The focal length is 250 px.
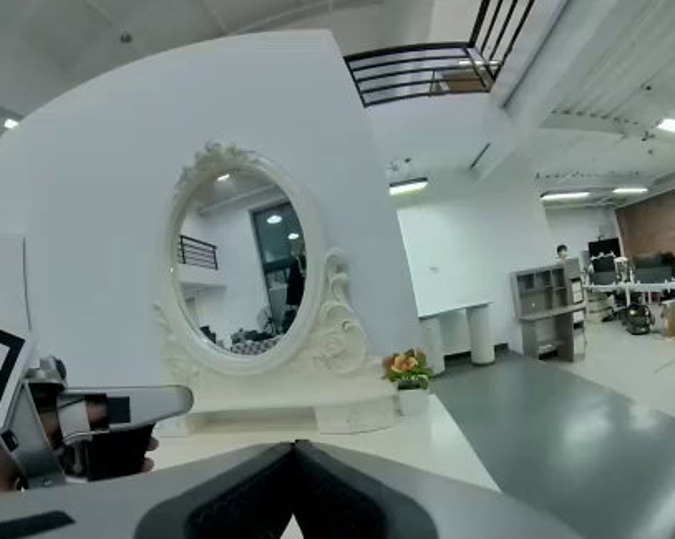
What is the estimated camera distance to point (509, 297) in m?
2.92

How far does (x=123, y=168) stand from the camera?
720mm

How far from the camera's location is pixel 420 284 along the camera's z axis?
304.0cm

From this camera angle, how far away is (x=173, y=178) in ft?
2.30

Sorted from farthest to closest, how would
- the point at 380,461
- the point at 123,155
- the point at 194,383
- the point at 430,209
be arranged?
the point at 430,209
the point at 123,155
the point at 194,383
the point at 380,461

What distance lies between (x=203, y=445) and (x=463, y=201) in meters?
3.62

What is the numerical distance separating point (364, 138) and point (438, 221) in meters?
2.77

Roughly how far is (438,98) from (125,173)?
2.65 m

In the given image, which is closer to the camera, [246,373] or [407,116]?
[246,373]

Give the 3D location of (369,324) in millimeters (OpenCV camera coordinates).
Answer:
(83, 139, 636)

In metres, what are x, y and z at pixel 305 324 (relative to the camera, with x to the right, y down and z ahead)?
(-0.077, 0.136, 0.610)

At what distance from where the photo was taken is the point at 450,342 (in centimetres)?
291.6

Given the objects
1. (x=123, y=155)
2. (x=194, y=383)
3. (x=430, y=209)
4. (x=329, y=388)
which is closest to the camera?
(x=329, y=388)

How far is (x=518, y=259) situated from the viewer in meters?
2.98

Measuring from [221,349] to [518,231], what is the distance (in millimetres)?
3678

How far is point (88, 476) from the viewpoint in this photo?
0.301ft

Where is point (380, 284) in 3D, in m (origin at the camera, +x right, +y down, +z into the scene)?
(0.111, 0.037, 0.649)

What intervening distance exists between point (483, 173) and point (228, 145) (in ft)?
11.26

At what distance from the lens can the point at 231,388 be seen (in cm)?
61.5

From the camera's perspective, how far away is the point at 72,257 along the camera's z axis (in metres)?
0.68

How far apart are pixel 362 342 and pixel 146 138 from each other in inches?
40.05

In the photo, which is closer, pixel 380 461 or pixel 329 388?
pixel 380 461

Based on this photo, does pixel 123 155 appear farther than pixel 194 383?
Yes
